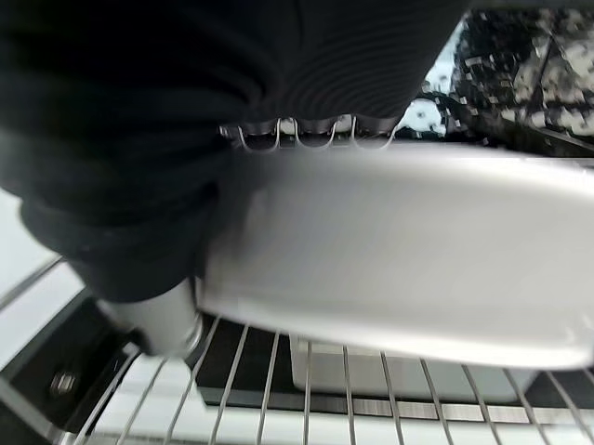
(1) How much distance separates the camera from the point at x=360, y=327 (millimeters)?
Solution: 123mm.
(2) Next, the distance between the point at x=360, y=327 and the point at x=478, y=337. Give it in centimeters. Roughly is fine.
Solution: 5cm.
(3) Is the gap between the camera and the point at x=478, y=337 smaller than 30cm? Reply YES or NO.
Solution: YES.
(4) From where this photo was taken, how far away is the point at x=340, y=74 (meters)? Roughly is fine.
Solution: 0.07m.
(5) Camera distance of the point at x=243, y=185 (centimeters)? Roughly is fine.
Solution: 11cm.
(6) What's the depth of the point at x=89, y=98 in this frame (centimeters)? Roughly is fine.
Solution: 5cm.
